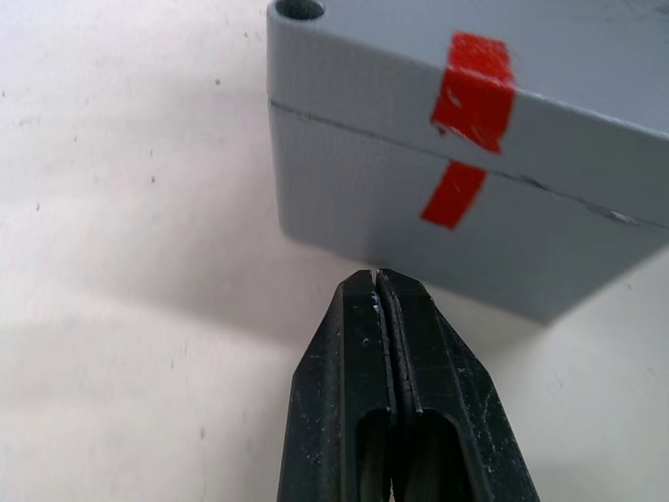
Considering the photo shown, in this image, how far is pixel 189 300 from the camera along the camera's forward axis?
9.6 cm

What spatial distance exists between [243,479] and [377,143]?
0.068m

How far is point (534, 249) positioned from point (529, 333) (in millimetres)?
29

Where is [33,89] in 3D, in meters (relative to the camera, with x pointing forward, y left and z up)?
(0.128, 0.096, 0.050)

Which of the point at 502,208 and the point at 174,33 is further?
the point at 174,33

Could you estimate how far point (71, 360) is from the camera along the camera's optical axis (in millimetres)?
88

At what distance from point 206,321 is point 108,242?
0.113 feet

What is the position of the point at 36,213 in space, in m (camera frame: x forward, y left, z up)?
(0.105, 0.078, 0.009)

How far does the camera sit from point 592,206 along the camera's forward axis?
0.224ft

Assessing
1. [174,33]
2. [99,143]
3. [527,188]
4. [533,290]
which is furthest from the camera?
[174,33]

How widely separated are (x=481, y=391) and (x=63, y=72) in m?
0.154

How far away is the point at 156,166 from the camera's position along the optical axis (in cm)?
11.5

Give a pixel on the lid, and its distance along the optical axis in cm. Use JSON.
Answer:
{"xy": [544, 63], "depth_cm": 6.2}

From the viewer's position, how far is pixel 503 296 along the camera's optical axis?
9.7 centimetres

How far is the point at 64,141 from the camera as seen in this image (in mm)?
118

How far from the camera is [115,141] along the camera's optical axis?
4.70 inches

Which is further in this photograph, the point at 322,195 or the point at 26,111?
the point at 26,111

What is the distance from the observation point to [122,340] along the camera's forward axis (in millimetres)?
90
